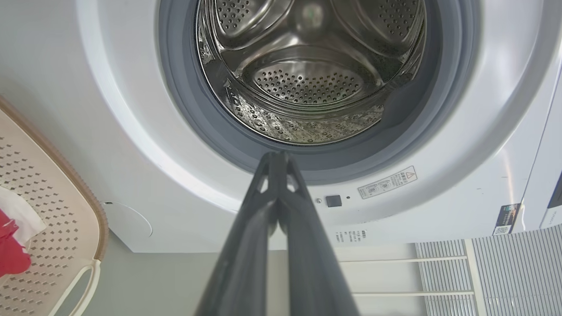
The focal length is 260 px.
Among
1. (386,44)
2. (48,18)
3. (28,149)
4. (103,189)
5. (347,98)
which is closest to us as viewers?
(48,18)

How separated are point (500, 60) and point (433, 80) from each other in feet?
0.210

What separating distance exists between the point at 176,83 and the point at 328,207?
28.5 centimetres

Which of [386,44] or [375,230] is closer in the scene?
[375,230]

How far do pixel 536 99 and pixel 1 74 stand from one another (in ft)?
2.136

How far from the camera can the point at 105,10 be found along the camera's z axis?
27.4 cm

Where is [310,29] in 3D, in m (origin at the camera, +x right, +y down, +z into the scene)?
(0.073, -0.313, 0.610)

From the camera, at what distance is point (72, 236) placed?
0.390 m

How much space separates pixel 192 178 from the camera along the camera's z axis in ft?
1.351

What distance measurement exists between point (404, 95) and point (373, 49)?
0.325m

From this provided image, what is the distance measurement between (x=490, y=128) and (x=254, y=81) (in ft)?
1.804

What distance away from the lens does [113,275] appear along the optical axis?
549 millimetres

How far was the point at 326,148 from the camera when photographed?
15.93 inches

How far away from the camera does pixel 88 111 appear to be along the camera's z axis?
34.1 centimetres

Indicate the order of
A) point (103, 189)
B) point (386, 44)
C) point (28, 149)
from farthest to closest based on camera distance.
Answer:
point (386, 44)
point (103, 189)
point (28, 149)

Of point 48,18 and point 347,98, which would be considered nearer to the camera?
point 48,18

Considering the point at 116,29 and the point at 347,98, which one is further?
the point at 347,98

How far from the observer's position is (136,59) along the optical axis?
308mm

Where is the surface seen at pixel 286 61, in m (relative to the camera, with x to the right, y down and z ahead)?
(0.015, -0.254, 0.665)

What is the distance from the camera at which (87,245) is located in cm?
38.3

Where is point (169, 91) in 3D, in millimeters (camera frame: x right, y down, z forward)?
(-144, -86, 330)

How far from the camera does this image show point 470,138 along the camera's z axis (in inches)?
12.00

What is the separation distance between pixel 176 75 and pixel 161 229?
1.020 feet
